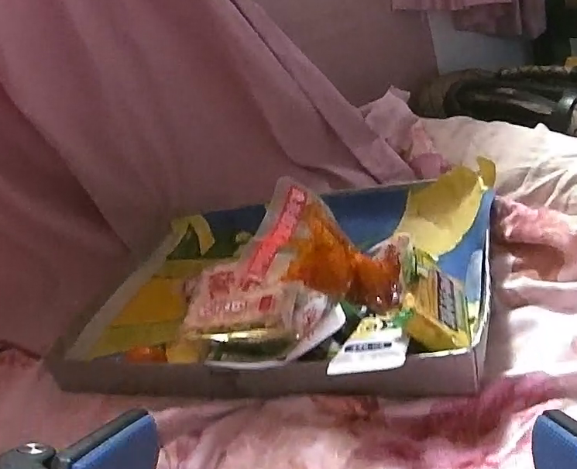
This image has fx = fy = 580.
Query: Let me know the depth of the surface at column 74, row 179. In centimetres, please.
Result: approx. 62.3 cm
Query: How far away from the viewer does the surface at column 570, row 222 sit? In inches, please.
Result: approx. 15.6 in
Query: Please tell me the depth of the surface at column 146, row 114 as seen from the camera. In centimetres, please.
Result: approx. 63.3 cm
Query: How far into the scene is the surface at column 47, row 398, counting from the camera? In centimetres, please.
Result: approx. 44.6 cm
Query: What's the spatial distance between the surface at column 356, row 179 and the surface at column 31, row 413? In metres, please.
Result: approx. 0.395 m
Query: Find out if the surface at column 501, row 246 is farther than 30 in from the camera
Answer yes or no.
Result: no
